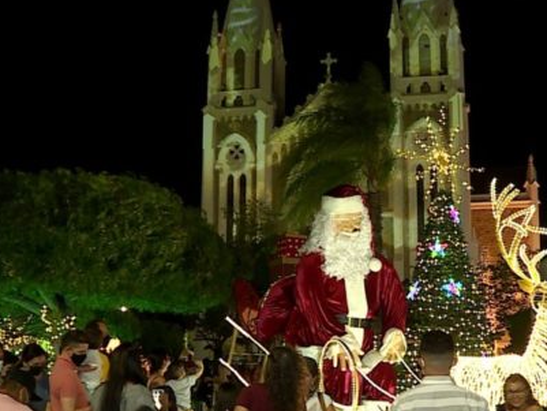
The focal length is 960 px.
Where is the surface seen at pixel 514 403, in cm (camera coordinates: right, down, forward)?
(177, 145, 697)

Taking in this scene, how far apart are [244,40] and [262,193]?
26.7 feet

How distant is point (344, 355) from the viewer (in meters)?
8.05

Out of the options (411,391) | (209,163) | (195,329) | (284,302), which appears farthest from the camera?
(209,163)

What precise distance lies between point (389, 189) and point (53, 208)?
2168cm

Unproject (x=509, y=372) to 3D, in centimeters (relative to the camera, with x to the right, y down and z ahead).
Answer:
(259, 183, 1044)

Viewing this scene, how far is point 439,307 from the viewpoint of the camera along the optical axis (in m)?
17.1

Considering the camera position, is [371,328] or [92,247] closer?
[371,328]

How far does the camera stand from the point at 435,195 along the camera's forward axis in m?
18.2

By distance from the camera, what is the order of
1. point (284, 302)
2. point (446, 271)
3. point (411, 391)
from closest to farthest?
point (411, 391), point (284, 302), point (446, 271)

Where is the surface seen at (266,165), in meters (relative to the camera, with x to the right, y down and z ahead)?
(-0.33, -2.00, 48.84)

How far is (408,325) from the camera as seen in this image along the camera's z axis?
17.8 meters

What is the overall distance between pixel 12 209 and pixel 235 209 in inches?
835

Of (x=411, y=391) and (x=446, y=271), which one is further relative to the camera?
(x=446, y=271)

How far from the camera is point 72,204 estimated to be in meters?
28.8

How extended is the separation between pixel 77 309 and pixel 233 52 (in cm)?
2398

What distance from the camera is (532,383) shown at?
400 inches

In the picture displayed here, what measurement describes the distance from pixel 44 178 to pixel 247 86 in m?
22.0

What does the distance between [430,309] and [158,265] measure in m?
14.1

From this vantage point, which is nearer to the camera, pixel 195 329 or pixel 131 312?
pixel 131 312

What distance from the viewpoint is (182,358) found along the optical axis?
605 inches

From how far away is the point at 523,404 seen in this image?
6978mm

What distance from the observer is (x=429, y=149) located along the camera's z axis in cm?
2054
